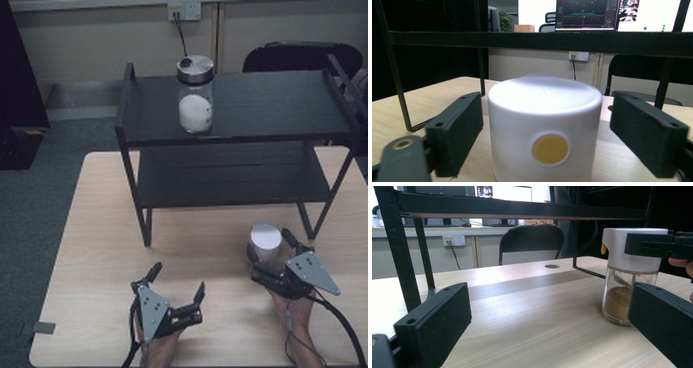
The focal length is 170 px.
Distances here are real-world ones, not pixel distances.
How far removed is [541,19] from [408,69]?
6.997 ft

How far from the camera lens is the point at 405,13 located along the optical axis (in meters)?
1.158

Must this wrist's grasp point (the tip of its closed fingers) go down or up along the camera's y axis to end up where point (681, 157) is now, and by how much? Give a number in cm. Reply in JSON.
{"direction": "down", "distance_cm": 2.0}

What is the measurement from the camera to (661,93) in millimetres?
277

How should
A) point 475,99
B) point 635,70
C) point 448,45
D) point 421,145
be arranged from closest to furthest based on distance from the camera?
point 421,145
point 475,99
point 448,45
point 635,70

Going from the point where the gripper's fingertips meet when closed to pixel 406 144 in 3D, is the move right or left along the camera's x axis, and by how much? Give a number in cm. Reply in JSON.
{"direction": "left", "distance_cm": 5.7}

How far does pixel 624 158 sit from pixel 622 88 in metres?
1.363

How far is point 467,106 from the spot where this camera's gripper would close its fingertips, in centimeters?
5.0

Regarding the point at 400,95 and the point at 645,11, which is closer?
the point at 400,95

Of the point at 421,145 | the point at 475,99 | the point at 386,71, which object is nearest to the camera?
the point at 421,145

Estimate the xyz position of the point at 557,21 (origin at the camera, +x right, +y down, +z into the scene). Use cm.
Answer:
(28.8, -79.2, 186.4)

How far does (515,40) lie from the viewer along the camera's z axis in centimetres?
16.7

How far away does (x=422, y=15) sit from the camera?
1.264m

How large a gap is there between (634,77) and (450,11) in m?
1.479

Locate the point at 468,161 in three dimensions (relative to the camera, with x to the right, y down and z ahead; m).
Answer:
(-0.096, 0.107, 0.246)

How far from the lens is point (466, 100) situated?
0.091 metres

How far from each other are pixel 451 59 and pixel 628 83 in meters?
1.607

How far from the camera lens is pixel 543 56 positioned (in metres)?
1.670

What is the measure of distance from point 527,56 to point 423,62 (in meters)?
0.925

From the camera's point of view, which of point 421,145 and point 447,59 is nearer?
point 421,145

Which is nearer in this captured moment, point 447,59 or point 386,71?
point 386,71

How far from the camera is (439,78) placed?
4.761ft

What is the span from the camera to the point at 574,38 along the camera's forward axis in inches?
5.57

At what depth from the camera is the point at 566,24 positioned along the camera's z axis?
1.835m

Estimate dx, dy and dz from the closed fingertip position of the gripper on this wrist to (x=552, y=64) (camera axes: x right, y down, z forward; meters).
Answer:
(0.193, -0.274, 1.549)

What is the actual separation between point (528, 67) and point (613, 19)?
0.981 meters

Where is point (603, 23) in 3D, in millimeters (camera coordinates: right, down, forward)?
(727, -685, 1681)
